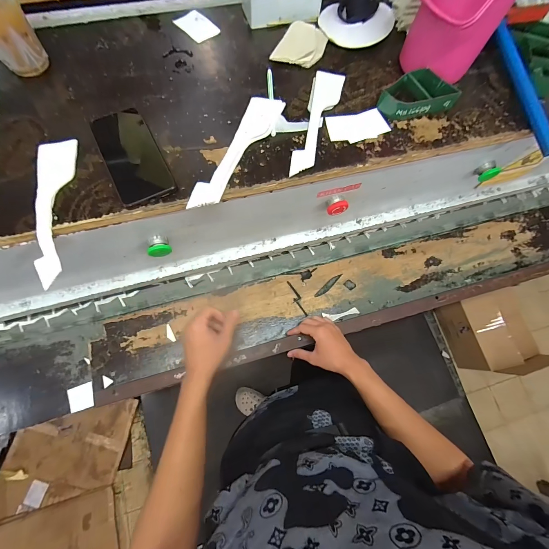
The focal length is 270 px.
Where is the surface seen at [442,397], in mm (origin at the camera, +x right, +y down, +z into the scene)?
(964, 707, 1573)

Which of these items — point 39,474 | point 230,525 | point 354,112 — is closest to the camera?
point 230,525

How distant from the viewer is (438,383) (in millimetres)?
1591

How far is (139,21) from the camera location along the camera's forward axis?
1.637ft

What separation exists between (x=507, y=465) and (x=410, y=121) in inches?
80.24

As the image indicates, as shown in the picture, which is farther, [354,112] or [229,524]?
[354,112]

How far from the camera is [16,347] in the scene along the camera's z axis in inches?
23.06

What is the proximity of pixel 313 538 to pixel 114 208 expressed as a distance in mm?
424

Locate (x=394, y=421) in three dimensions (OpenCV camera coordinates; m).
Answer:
(0.201, 0.246, 0.459)

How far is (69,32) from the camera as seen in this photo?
0.47 m

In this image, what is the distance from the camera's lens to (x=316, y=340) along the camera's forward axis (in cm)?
53.8

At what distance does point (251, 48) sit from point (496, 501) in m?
0.73

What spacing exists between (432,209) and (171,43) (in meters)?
0.64

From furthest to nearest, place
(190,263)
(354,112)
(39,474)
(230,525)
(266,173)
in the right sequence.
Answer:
1. (39,474)
2. (190,263)
3. (354,112)
4. (266,173)
5. (230,525)

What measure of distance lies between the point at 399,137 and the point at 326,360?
1.340ft

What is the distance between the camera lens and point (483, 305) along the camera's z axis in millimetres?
1439

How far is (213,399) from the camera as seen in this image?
1370mm

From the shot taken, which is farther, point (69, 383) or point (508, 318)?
point (508, 318)

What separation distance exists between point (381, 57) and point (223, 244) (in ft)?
1.51

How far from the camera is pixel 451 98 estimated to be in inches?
17.50

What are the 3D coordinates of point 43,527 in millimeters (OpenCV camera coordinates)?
(-1164, 1271, 1379)

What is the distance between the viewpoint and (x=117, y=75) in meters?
0.45
